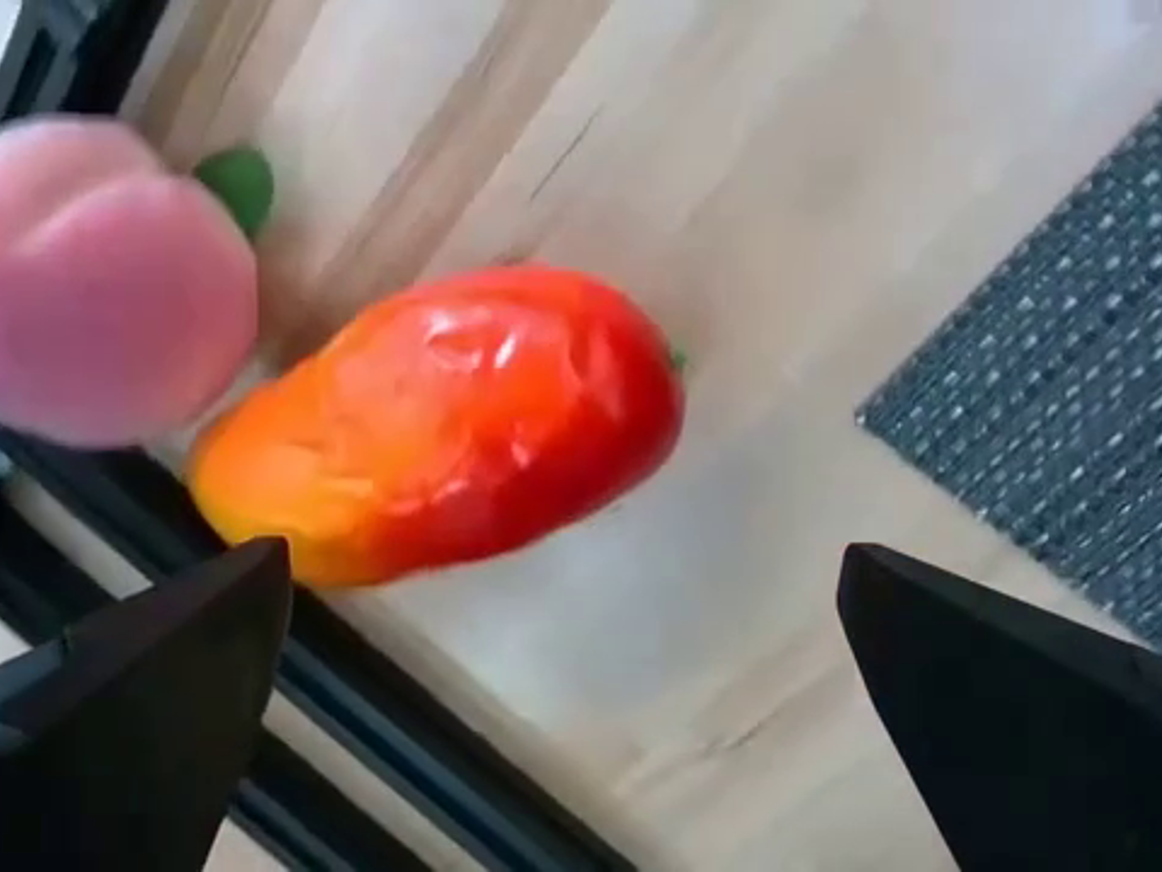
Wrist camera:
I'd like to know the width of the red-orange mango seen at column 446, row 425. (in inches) 2.2 in
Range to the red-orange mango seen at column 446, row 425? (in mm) 150 mm
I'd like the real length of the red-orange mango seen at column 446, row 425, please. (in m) 0.104 m
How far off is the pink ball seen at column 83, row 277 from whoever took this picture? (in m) 0.159 m
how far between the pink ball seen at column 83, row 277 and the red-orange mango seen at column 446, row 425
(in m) 0.082 m
